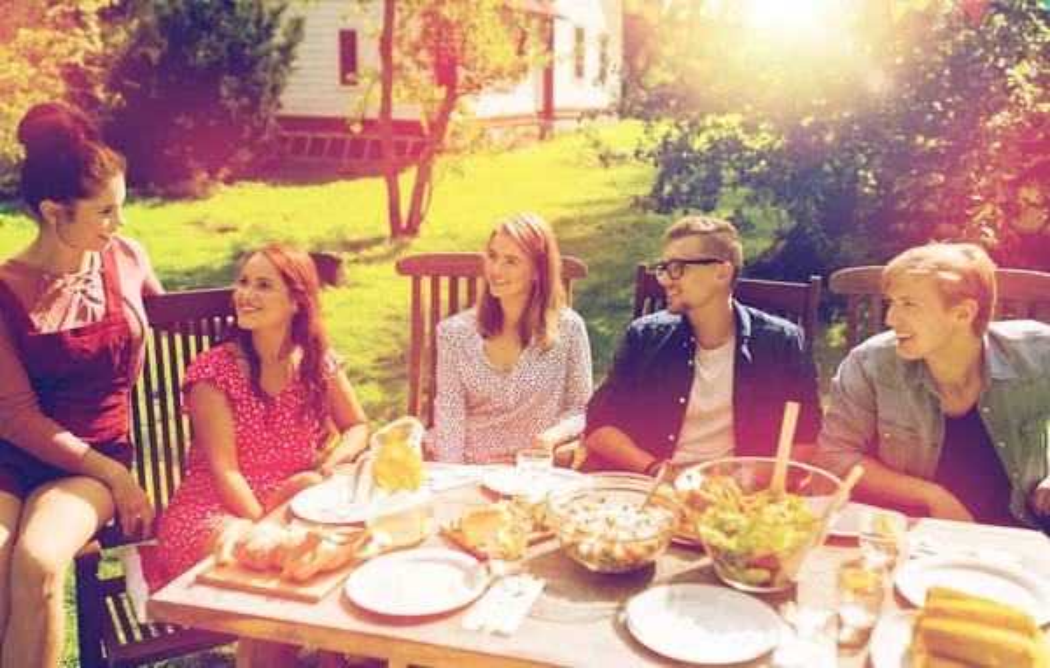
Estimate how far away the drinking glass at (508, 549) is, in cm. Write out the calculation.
Opposite edges: (509, 513), (506, 577)
Real size ≈ 14.6 cm
Size in the image = √((509 - 506)² + (577 - 513)²) = 64 px
Focal length ≈ 920 px
Depth = focal length · real size / size in the image = 920 · 14.6 / 64 = 209.9 cm
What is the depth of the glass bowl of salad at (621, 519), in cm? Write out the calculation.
Opposite edges: (550, 521), (678, 521)
Real size ≈ 30.1 cm
Size in the image = 678 - 550 = 128 px
Depth = focal length · real size / size in the image = 920 · 30.1 / 128 = 216.3 cm
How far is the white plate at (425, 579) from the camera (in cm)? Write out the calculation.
Opposite edges: (344, 589), (489, 577)
Real size ≈ 33.1 cm
Size in the image = √((489 - 344)² + (589 - 577)²) = 145 px
Depth = focal length · real size / size in the image = 920 · 33.1 / 145 = 210.0 cm
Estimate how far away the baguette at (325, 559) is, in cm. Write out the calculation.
Opposite edges: (282, 568), (370, 536)
Real size ≈ 21.9 cm
Size in the image = √((370 - 282)² + (568 - 536)²) = 94 px
Depth = focal length · real size / size in the image = 920 · 21.9 / 94 = 214.3 cm
